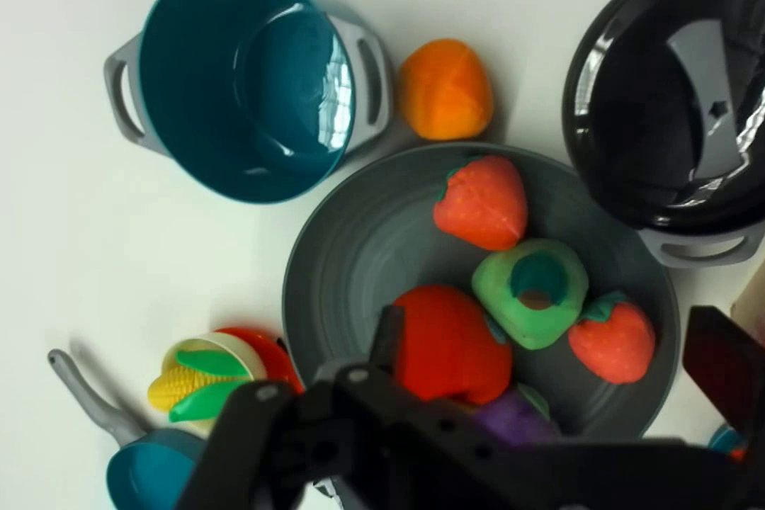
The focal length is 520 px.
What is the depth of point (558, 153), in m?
0.314
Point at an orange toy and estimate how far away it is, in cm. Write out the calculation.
Position in the image: (447, 89)
Edge pixels: (442, 39), (449, 140)
Size in pixels = sqrt((449 - 442)**2 + (140 - 39)**2) = 101 px
Actual size ~ 5.4 cm
Distance = focal length * actual size / size in pixels = 520 * 5.4 / 101 = 27.8 cm
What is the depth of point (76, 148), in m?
0.376
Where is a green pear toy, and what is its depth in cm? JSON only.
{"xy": [530, 294], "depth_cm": 25.4}
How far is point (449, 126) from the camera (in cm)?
28.0
